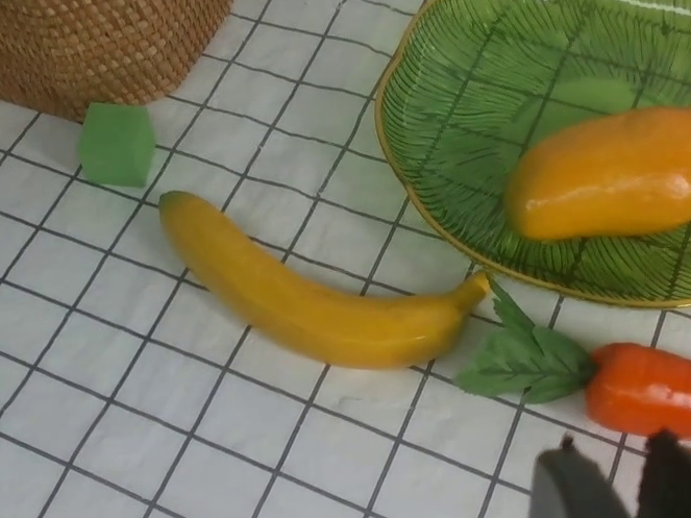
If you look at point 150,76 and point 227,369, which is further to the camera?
point 150,76

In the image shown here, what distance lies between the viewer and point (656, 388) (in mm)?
442

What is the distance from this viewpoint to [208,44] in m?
0.63

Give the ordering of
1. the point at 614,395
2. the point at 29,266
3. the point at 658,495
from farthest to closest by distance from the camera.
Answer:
1. the point at 29,266
2. the point at 614,395
3. the point at 658,495

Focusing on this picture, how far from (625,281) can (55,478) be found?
310 millimetres

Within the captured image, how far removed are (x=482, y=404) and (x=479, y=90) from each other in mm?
211

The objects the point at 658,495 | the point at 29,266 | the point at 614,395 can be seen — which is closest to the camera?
the point at 658,495

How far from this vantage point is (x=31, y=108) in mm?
594

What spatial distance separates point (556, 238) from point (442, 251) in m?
0.06

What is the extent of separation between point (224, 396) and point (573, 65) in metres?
0.30

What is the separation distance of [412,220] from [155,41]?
185 millimetres

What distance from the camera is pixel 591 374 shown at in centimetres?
46.0

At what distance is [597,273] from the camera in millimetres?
516

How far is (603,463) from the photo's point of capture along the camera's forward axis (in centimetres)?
46.2

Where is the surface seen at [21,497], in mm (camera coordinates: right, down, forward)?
(-160, 118, 451)

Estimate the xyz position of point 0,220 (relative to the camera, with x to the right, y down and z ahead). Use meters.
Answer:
(-0.204, -0.023, 0.546)

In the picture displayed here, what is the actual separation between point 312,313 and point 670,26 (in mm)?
298

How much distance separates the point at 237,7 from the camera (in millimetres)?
643

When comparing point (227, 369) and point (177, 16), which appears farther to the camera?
point (177, 16)

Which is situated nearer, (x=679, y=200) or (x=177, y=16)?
(x=679, y=200)

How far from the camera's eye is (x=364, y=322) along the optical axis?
1.541 ft

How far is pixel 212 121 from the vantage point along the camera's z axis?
0.59m

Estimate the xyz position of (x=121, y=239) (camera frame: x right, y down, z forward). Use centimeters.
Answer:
(-12.9, -1.2, 53.7)
